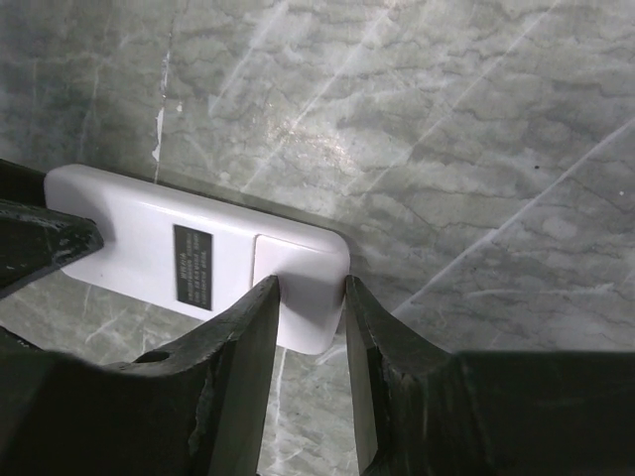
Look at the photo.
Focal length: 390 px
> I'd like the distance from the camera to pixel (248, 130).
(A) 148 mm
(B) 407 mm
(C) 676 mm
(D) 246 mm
(A)
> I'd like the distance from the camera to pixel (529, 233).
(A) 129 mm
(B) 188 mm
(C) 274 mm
(A)
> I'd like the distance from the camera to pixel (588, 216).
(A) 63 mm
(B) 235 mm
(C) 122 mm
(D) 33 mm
(C)
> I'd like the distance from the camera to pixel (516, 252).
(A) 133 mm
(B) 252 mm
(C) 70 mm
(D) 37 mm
(A)
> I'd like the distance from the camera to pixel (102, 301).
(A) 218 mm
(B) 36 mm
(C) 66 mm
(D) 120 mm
(A)
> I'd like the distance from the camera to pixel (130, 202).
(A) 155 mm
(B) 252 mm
(A)
